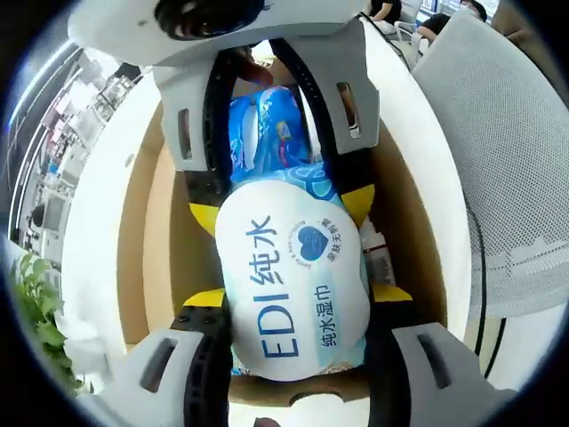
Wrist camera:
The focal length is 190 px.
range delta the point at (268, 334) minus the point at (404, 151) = -120 millimeters
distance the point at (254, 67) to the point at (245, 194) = 83 millimeters
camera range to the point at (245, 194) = 99 millimeters
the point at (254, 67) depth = 95 millimeters
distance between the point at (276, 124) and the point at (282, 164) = 42 millimeters
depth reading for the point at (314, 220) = 93 millimeters
